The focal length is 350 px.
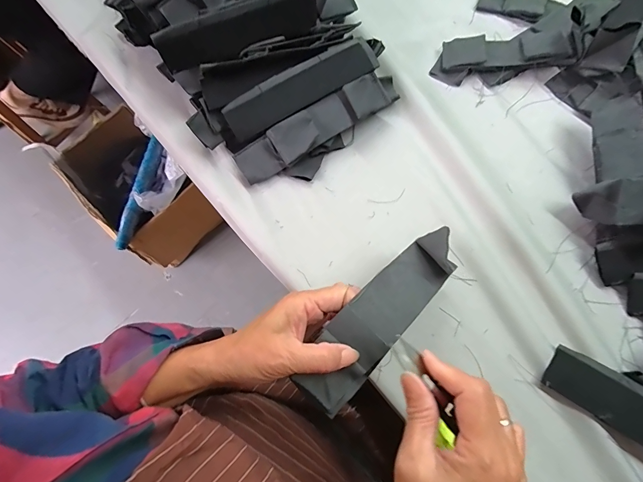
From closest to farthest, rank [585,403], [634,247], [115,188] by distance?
[585,403] → [634,247] → [115,188]

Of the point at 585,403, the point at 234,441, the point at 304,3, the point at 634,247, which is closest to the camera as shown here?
the point at 234,441

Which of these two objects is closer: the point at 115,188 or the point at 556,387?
the point at 556,387

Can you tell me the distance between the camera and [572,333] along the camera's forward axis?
1.118ft

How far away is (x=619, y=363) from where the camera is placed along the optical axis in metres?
0.33

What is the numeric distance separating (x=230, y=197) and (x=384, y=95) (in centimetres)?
22.5

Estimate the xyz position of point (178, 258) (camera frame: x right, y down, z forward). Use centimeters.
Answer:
(-46.2, 5.7, 111.6)

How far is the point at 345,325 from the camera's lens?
0.27 m

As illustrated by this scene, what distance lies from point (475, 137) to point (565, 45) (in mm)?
157

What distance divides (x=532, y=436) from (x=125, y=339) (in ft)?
1.24

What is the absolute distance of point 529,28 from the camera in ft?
1.53

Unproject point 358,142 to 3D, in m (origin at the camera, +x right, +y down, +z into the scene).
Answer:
(0.046, -0.124, 0.434)

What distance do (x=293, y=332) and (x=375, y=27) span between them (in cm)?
41.2

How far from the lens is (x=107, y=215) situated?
44.24 inches

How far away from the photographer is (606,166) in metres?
0.36

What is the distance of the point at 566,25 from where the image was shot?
1.432ft

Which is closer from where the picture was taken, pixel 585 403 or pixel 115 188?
pixel 585 403

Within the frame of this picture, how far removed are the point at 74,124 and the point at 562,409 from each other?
151.7 centimetres

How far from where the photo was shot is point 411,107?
441mm

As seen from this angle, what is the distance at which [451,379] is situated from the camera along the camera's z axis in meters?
0.22

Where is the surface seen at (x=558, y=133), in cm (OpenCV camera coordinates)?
(28.8, -13.1, 42.0)

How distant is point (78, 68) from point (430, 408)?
1274 mm

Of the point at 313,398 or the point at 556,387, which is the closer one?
the point at 313,398
